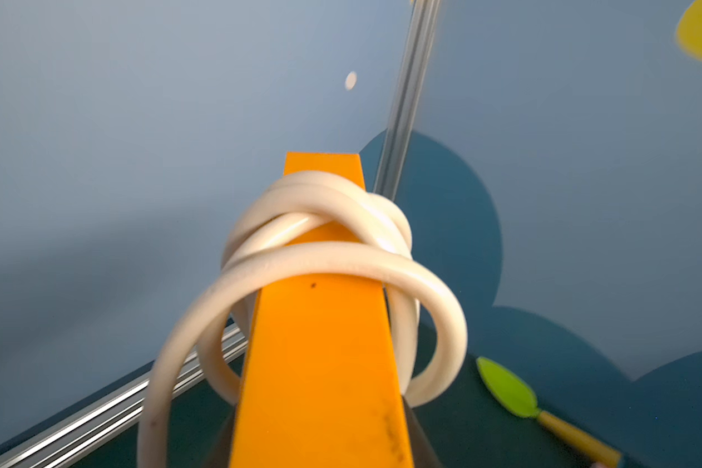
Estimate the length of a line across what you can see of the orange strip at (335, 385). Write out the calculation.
Real span ≈ 3.1 cm
Edge pixels: (242, 385), (398, 385)
Span in pixels = 398 - 242 = 156 px
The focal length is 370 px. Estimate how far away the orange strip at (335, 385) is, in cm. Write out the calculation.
Distance from the camera = focal length × real span / span in pixels = 370 × 3.1 / 156 = 7.4 cm
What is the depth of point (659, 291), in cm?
50.0
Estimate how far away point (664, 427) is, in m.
0.520
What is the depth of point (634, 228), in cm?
50.6
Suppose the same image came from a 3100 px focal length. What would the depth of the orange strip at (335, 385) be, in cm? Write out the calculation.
Distance from the camera = focal length × real span / span in pixels = 3100 × 3.1 / 156 = 61.6 cm
